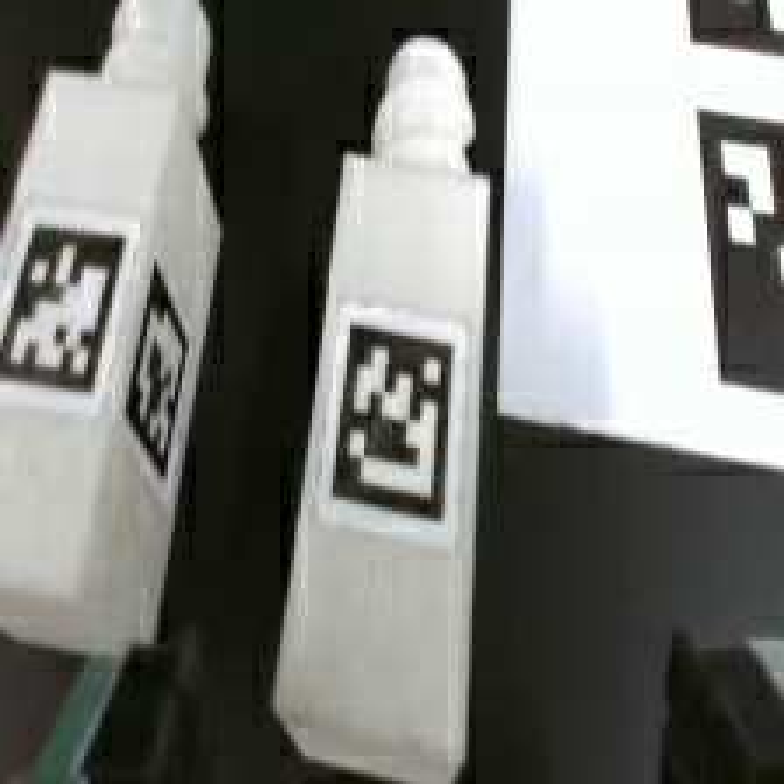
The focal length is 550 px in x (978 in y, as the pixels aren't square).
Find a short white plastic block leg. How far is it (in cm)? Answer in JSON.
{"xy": [372, 666], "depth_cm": 8.7}
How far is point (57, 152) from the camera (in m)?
0.114
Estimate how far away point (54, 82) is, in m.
0.119
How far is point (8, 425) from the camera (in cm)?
9.9
